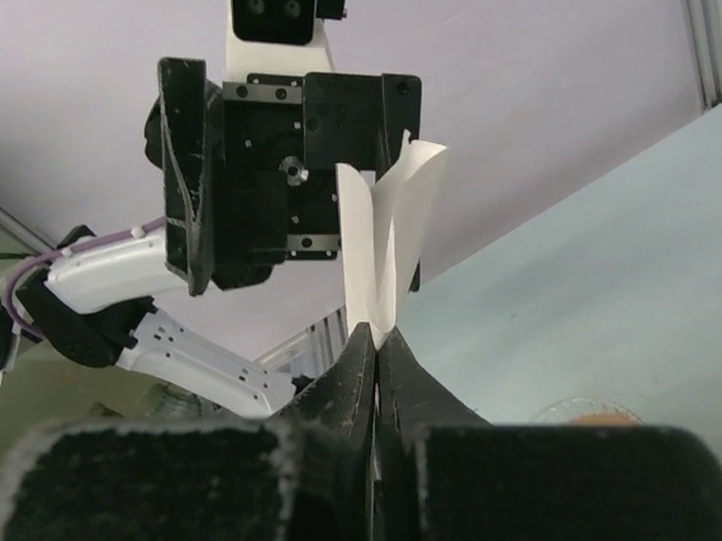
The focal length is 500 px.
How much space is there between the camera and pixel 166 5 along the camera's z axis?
63.1 centimetres

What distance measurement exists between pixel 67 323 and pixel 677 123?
0.95 meters

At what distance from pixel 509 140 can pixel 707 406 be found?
1.611 feet

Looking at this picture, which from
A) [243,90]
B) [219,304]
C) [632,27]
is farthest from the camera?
[219,304]

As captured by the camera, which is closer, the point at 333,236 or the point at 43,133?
the point at 333,236

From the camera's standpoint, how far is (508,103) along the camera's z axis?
2.529ft

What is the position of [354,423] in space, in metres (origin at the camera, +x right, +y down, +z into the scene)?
(-0.001, 0.024, 0.076)

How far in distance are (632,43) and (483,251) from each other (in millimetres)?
393

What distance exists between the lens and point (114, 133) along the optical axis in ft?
2.33

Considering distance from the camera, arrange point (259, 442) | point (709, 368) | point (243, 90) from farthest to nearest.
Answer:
point (709, 368) > point (243, 90) > point (259, 442)

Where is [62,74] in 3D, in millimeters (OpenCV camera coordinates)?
(-390, -257, 659)

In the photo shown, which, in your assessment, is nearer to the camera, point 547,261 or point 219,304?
point 547,261

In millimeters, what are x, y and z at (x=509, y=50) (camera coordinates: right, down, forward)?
(222, -328, 727)

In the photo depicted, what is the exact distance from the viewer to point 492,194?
85.7cm

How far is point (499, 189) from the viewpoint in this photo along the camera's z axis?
0.85 m

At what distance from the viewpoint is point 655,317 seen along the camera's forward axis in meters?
0.57

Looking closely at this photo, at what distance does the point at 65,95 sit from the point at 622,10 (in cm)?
79.8

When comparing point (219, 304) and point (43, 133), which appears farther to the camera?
point (219, 304)

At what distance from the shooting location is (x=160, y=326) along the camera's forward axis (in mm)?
561

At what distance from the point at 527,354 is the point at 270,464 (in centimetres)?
65.7

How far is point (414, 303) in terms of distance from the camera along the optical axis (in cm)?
84.2

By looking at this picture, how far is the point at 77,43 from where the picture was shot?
641 mm

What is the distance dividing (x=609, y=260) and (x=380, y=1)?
1.555 ft
